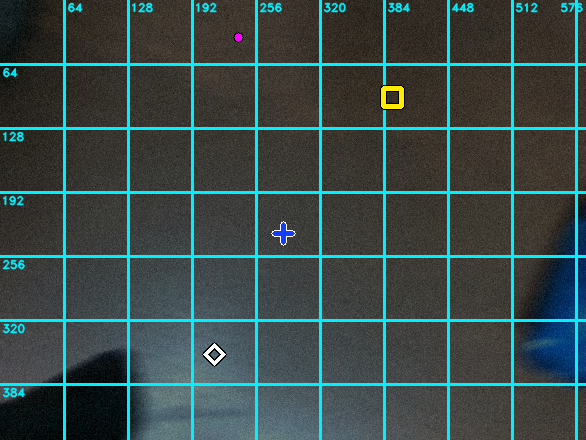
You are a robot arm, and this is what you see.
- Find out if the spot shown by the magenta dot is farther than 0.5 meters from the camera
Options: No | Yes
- No
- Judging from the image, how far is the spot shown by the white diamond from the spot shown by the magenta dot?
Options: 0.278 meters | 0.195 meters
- 0.195 meters
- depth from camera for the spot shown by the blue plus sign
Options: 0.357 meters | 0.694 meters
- 0.357 meters
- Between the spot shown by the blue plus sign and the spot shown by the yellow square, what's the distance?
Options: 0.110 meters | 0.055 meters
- 0.110 meters
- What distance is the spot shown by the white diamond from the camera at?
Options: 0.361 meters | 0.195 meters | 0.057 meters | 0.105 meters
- 0.361 meters
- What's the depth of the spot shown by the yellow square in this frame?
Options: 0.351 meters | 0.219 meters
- 0.351 meters
